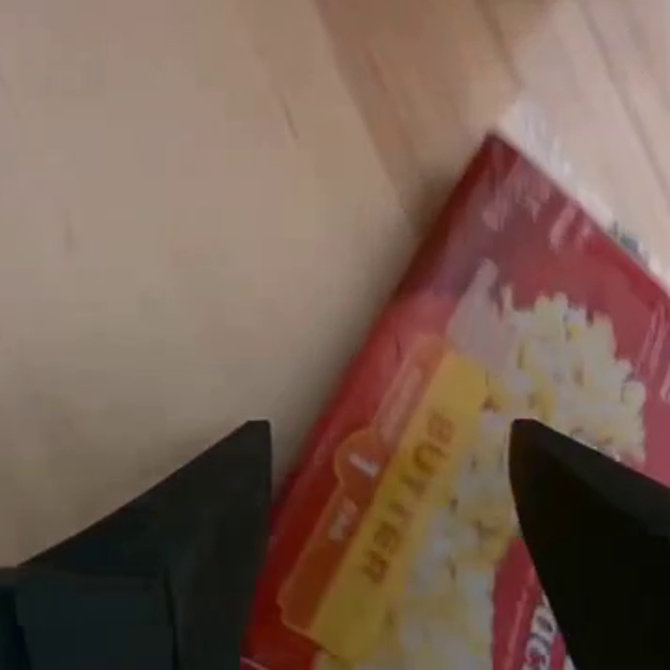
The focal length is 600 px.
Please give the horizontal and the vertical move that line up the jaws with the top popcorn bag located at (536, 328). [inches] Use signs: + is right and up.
1.4, 0.3
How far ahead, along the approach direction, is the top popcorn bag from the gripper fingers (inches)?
1.5
